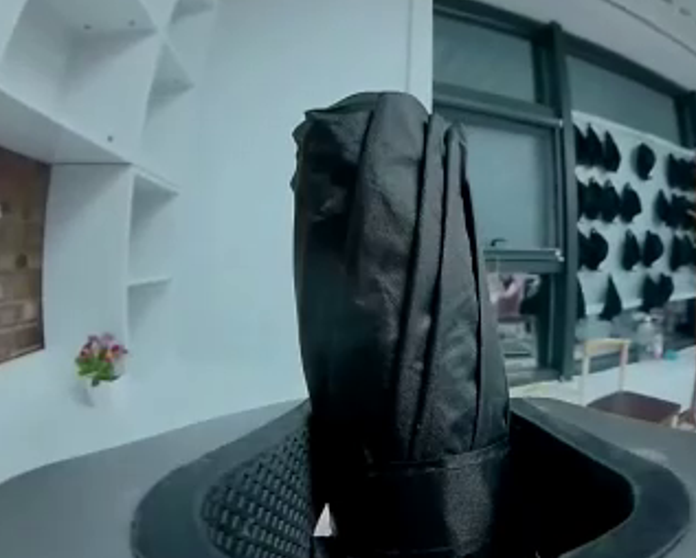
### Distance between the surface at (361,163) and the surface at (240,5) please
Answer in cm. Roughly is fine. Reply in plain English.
Going straight from the surface at (361,163) to the surface at (240,5) covers 142 centimetres.

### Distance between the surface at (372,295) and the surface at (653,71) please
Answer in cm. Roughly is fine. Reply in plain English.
Going straight from the surface at (372,295) to the surface at (653,71) covers 314 centimetres.

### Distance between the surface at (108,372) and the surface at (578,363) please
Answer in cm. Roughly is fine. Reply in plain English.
Going straight from the surface at (108,372) to the surface at (578,363) covers 209 centimetres.

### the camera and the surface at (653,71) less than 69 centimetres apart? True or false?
False.

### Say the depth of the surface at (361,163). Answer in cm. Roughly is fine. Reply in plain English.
The surface at (361,163) is at a depth of 9 centimetres.

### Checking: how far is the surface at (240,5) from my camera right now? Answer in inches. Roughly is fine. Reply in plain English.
The distance between the lens and the surface at (240,5) is 40 inches.

